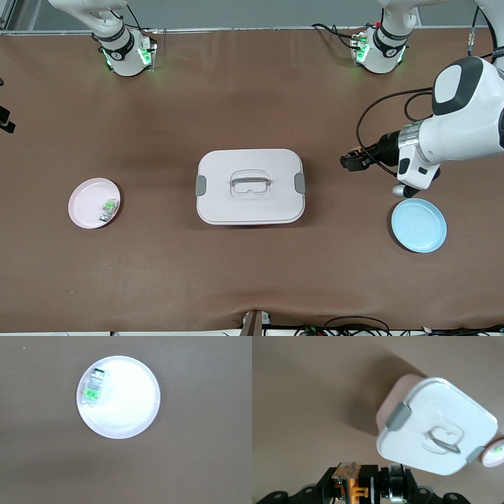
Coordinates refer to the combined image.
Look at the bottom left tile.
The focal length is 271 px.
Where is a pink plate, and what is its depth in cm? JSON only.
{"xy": [134, 416], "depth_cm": 61.7}
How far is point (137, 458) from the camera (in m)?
0.63
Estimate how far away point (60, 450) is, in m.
0.63
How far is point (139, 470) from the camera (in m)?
0.63
